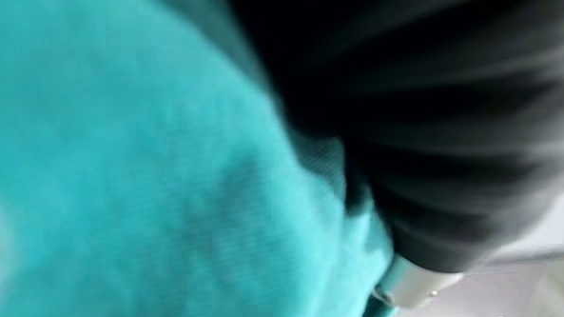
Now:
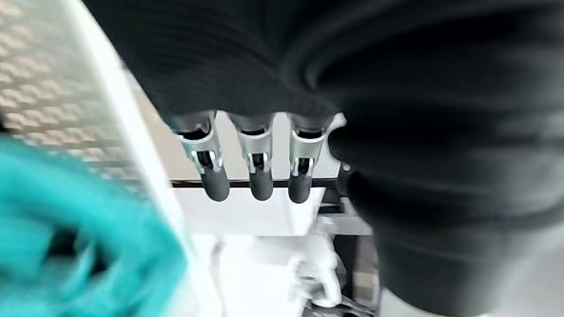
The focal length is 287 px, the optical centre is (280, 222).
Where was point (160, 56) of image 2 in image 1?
moved
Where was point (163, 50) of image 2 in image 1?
moved
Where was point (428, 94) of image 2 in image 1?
on the gripper
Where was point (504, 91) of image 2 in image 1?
on the gripper
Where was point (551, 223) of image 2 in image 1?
moved
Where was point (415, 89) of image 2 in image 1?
on the gripper
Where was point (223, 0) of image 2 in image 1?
moved
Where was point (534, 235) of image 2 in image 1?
moved
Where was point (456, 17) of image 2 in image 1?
on the gripper
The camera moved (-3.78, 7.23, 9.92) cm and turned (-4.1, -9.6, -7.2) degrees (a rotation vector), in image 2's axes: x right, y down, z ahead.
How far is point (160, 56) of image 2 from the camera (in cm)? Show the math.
In image 1: it moved, so can't triangulate
Estimated depth ~ 7.9 cm
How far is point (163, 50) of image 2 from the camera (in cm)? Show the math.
In image 1: it moved, so can't triangulate
Estimated depth ~ 7.7 cm
